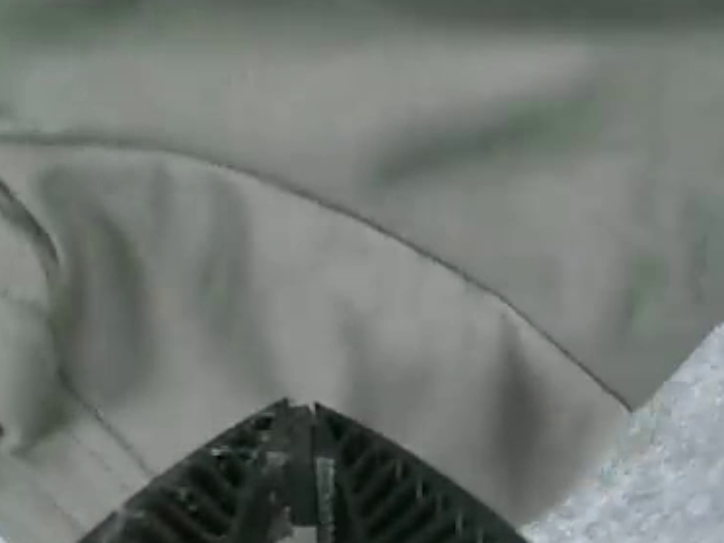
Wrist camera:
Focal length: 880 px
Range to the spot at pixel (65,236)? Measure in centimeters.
Roughly 16.1 cm.

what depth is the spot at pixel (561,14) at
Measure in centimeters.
Roughly 16.8 cm.

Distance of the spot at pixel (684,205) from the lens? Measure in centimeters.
Roughly 18.0 cm.

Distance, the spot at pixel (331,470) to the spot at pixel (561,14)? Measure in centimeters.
Roughly 9.9 cm.

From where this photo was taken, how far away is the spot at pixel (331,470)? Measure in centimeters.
Roughly 11.8 cm.

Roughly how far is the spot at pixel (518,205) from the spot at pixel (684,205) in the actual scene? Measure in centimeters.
Roughly 3.5 cm.

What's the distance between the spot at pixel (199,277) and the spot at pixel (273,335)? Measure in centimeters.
Roughly 1.8 cm.

